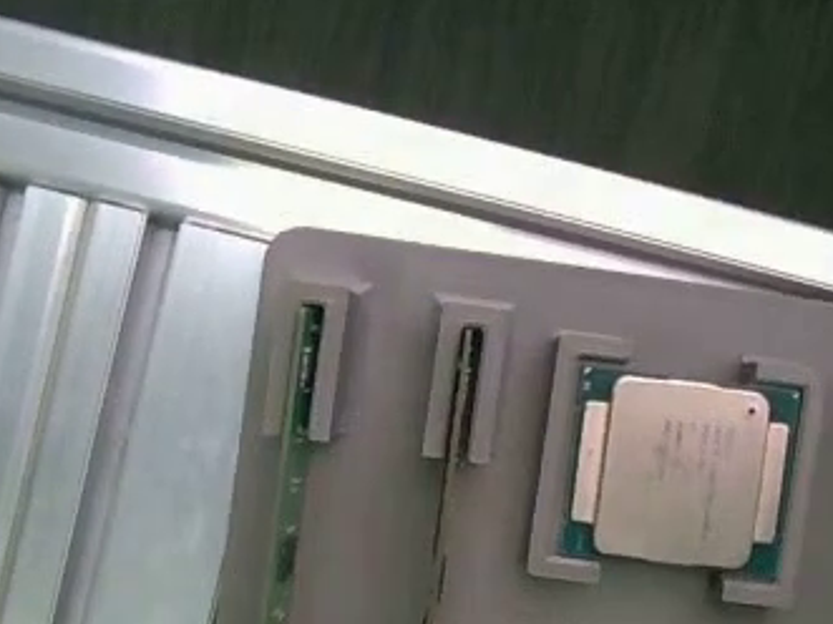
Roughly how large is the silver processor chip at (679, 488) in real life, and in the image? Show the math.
True size: about 4.2 cm
Endpoints: (670, 561), (692, 384)
Apparent size = sqrt((692 - 670)^2 + (561 - 384)^2) = 178 px
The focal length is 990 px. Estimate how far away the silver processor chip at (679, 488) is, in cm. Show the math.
Depth = focal length * true size / apparent size = 990 * 4.2 / 178 = 23.4 cm
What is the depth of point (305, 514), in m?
0.24
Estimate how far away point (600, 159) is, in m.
1.10
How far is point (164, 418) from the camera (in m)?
0.25
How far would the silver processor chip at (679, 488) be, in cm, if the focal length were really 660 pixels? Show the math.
Depth = focal length * true size / apparent size = 660 * 4.2 / 178 = 15.6 cm
